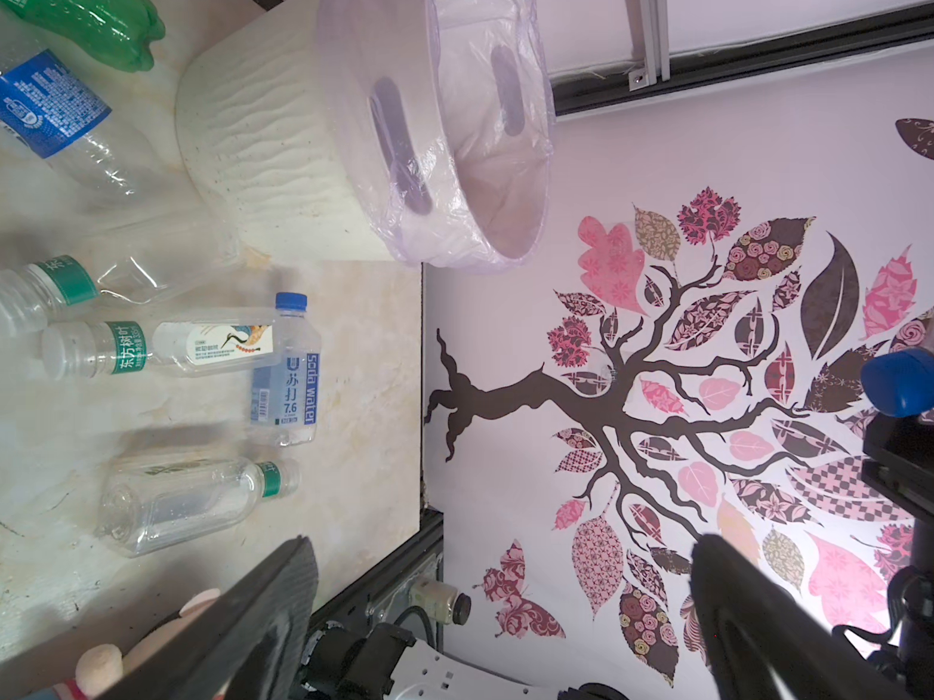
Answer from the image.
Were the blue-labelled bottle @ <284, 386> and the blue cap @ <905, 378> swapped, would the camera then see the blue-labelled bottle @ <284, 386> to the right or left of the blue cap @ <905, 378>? right
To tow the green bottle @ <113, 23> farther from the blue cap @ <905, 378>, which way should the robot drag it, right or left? left
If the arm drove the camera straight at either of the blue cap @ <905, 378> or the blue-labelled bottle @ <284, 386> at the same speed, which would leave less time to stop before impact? the blue cap
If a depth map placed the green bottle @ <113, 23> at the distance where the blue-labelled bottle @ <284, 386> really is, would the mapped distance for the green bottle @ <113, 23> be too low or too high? too high
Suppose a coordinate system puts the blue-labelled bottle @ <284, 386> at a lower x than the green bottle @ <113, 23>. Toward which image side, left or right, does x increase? left
